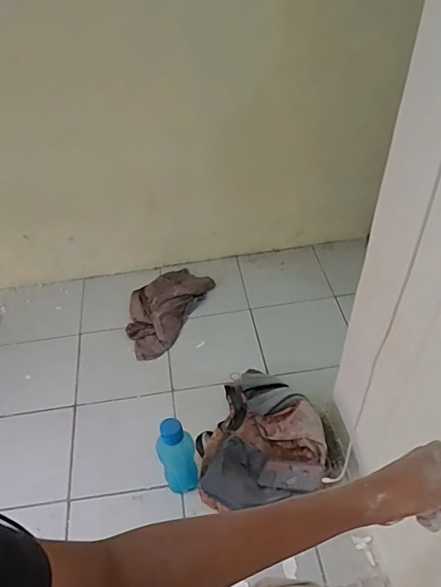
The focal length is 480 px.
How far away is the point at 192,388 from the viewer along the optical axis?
1.51 metres

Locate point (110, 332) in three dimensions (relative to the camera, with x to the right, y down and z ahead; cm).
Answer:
(-40.4, 14.3, 172.6)

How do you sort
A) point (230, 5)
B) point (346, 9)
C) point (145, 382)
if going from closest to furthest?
point (230, 5) < point (346, 9) < point (145, 382)

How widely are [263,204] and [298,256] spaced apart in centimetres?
27.1

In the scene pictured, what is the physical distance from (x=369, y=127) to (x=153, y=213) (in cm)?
79.5

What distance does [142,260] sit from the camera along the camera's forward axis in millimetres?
1972

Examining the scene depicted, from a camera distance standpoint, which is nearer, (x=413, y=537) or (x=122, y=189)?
(x=413, y=537)

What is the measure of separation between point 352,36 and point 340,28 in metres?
0.05

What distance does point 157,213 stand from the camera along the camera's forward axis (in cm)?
178.3

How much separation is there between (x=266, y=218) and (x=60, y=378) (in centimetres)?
97.2

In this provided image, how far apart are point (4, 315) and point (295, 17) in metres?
1.43

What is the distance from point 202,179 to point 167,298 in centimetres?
44.3

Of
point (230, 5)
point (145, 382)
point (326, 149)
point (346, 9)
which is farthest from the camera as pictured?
point (326, 149)

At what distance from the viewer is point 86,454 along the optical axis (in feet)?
4.56

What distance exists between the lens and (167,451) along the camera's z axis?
43.93 inches

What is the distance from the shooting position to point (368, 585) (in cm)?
103.6

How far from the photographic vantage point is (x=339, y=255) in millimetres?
1926

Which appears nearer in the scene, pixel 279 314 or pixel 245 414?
pixel 245 414

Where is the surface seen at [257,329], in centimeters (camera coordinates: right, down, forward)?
(13.1, 13.0, 169.6)

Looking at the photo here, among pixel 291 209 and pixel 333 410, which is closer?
pixel 333 410

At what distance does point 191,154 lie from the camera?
1.59 m

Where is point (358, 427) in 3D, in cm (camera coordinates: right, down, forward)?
(24.8, 24.2, 85.1)

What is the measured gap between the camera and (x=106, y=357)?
1631mm
